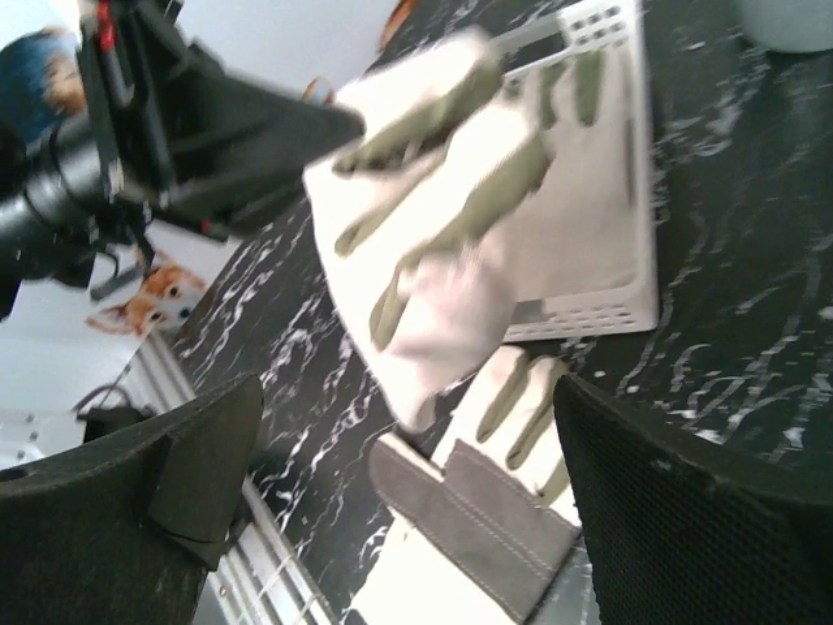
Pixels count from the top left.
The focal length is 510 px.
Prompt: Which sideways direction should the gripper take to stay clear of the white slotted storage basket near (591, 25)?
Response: left

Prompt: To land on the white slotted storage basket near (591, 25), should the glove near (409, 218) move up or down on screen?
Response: up

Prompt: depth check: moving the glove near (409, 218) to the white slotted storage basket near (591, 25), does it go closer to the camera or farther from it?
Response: farther

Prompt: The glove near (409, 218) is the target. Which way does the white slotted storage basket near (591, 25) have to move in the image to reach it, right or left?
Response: left

